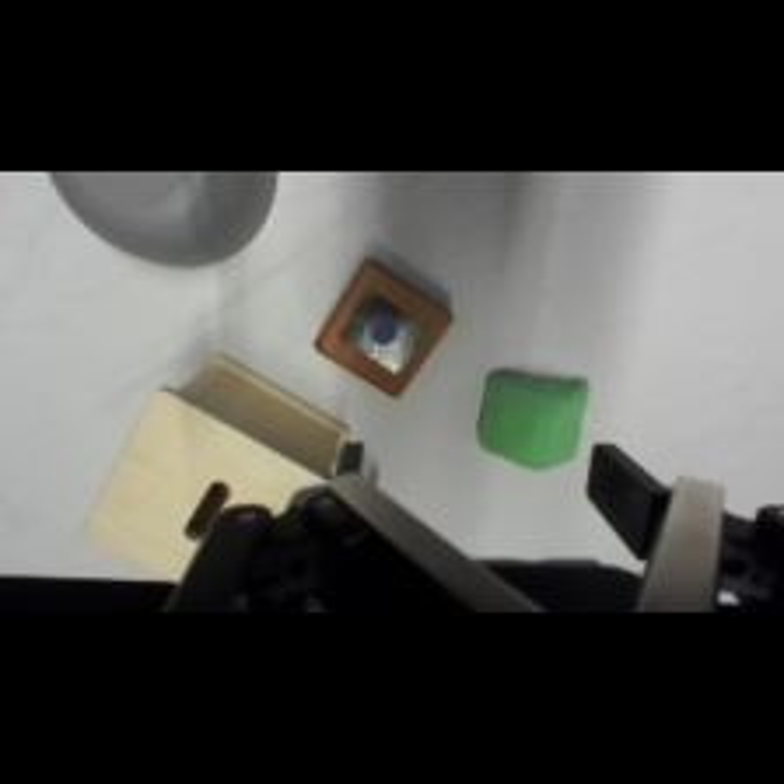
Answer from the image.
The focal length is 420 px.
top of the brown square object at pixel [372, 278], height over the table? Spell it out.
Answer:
four centimetres
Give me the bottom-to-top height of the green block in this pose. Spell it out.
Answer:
five centimetres
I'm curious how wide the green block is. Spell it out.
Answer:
nine centimetres
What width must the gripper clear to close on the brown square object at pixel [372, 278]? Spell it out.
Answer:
nine centimetres
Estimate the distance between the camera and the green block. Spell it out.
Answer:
thirty-nine centimetres
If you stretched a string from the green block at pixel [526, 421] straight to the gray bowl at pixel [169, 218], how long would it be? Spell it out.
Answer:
thirty-four centimetres
